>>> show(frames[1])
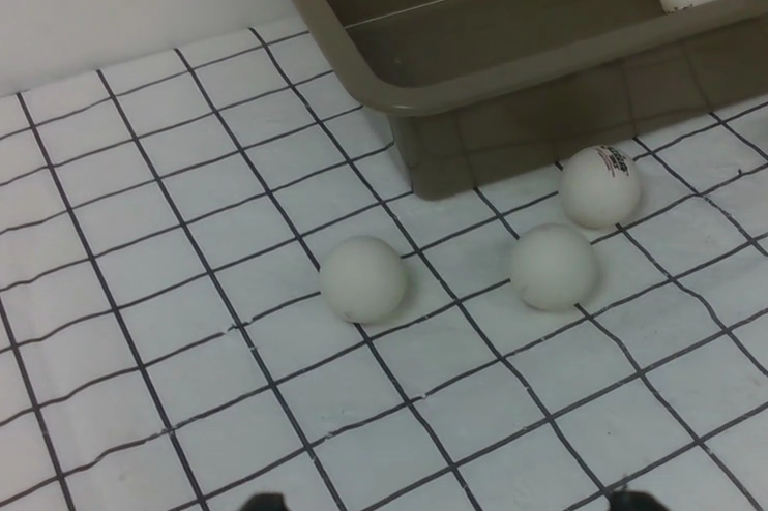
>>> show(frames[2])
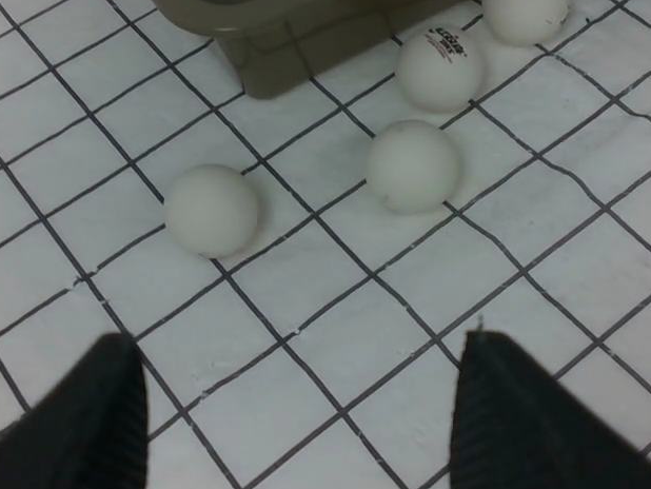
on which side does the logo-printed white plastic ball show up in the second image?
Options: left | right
right
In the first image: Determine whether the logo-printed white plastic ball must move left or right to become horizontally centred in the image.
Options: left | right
left
